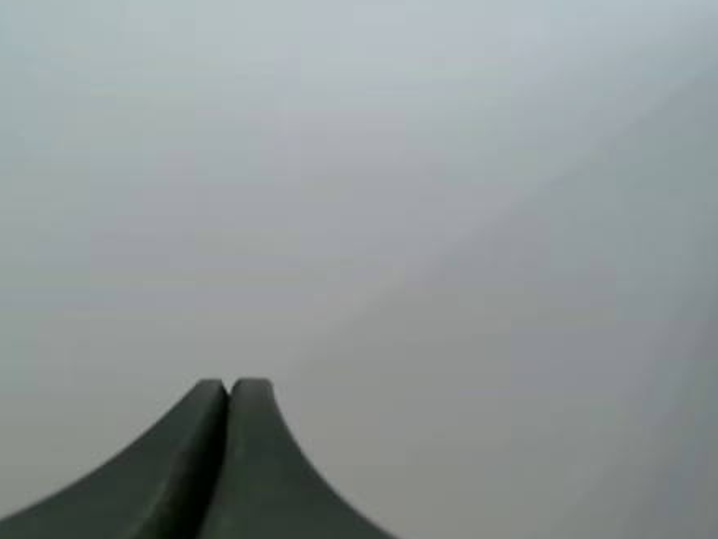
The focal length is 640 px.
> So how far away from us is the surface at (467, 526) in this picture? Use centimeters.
49.1 cm
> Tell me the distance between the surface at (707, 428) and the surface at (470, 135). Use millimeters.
290 mm
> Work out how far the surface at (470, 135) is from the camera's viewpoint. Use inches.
19.0 in
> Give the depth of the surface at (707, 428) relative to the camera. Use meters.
0.518 m
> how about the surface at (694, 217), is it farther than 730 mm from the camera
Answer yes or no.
No
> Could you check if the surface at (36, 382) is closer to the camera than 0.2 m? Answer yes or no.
No
